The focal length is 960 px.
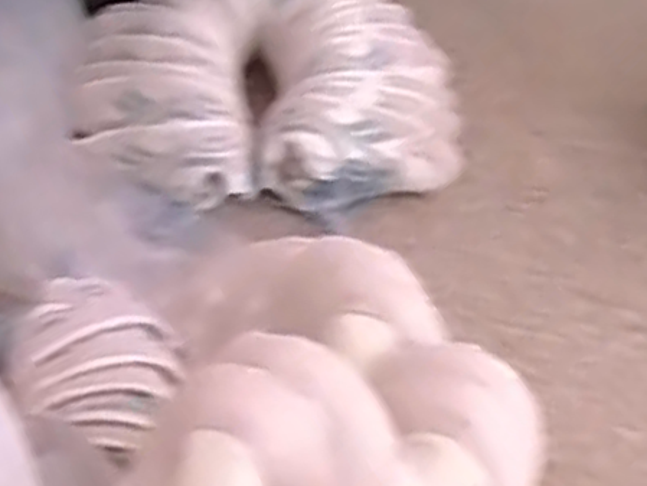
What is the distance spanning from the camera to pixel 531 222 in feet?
3.86

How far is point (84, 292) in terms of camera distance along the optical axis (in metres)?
0.85

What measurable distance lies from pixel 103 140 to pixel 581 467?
0.62 metres

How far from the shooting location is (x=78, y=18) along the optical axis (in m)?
1.14

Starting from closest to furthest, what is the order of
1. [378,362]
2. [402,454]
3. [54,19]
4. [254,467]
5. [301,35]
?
[254,467] → [402,454] → [378,362] → [54,19] → [301,35]

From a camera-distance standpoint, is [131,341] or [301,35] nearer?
[131,341]

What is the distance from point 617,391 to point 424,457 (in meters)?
0.68

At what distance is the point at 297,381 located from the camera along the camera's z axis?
1.355 feet

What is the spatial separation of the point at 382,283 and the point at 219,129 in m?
0.63

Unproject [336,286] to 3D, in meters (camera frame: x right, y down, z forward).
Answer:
(0.007, 0.022, 0.502)

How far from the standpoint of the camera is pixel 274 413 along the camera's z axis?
1.296 feet

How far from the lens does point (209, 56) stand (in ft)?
3.60

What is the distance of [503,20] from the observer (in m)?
1.42

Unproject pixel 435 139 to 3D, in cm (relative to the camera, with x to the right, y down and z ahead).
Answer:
(13.1, -12.1, 112.9)

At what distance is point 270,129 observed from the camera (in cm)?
110.0

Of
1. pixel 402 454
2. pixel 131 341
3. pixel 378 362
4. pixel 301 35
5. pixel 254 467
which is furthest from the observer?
pixel 301 35

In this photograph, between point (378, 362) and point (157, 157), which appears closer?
point (378, 362)

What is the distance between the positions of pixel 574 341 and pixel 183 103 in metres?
0.52

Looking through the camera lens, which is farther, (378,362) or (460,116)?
(460,116)

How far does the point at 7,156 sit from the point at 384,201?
1.469 feet

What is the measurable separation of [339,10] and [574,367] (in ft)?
1.66

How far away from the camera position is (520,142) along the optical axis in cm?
126.3

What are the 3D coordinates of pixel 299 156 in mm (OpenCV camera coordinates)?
(-28, -99, 1099)
